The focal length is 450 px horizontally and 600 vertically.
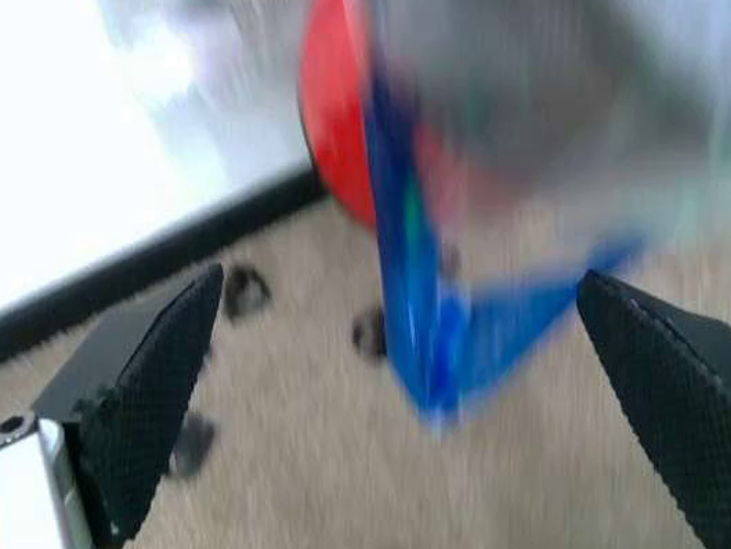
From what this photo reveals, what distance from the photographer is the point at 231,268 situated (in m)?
0.524

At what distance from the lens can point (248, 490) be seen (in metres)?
0.403

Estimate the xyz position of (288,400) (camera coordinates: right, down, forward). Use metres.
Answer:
(-0.076, 0.094, 0.444)

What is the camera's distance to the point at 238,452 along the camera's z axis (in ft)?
1.377

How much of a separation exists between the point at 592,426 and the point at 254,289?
1.185 ft

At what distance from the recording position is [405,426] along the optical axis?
42.8cm

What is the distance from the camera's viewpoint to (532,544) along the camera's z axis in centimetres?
37.4

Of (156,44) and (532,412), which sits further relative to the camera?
(532,412)

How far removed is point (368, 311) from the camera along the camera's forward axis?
1.614ft

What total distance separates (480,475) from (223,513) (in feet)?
0.758

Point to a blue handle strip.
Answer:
(420, 306)

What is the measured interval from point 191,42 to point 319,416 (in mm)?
271

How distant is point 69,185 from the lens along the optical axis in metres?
0.419

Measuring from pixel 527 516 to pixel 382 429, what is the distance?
13.8 centimetres

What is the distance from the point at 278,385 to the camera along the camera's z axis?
0.452m

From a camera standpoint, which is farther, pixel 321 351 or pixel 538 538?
pixel 321 351

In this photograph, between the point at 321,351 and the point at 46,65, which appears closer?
the point at 46,65

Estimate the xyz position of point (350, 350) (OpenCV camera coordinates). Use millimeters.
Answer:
(-15, 60, 470)
